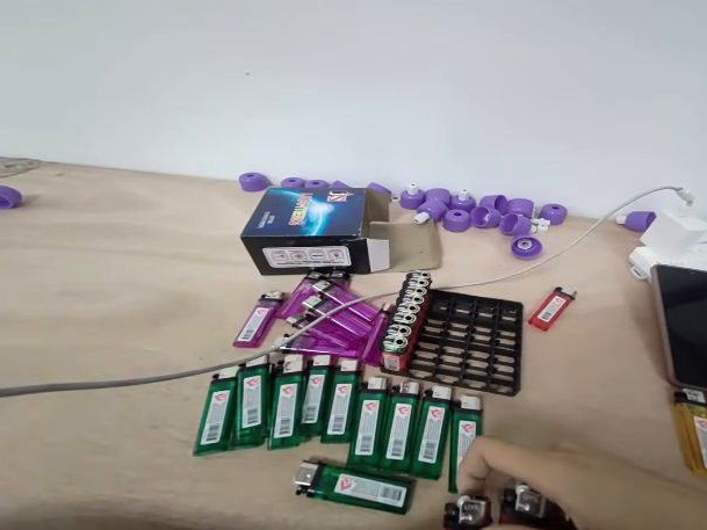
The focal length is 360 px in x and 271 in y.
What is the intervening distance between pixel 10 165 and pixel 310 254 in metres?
0.647

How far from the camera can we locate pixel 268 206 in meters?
0.424

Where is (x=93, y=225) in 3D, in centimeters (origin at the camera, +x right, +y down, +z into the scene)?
(-33.5, -7.4, 55.2)

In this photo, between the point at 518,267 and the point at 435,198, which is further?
the point at 435,198

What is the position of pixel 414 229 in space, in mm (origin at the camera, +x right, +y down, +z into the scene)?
(85, -66, 485)

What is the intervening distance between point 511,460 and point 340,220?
0.989 feet

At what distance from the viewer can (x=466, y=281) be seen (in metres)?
0.394

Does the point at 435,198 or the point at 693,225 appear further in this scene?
the point at 435,198

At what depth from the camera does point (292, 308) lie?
1.285 feet

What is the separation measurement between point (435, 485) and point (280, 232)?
307mm

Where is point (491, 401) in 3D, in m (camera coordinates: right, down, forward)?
(0.116, 0.150, 0.297)

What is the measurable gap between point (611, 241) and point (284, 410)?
0.461m

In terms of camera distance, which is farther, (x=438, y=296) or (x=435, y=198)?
(x=435, y=198)

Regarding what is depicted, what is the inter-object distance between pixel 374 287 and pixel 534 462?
0.840ft

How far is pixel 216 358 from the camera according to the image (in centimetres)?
37.4

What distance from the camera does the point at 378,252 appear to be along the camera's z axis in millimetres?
393

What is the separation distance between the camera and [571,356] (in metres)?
0.315

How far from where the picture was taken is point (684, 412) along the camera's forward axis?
260 mm

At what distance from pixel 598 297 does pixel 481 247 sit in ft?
0.514

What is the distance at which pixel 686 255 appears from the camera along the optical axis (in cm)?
36.5

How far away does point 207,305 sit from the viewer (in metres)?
0.420
